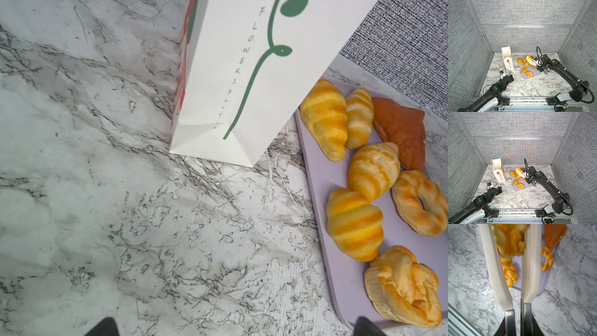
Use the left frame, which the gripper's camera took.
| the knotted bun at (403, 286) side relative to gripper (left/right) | right |
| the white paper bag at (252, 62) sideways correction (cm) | right by 1.8 |
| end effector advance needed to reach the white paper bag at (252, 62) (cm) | 15.9 |
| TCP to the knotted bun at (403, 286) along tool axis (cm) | 14.5 |
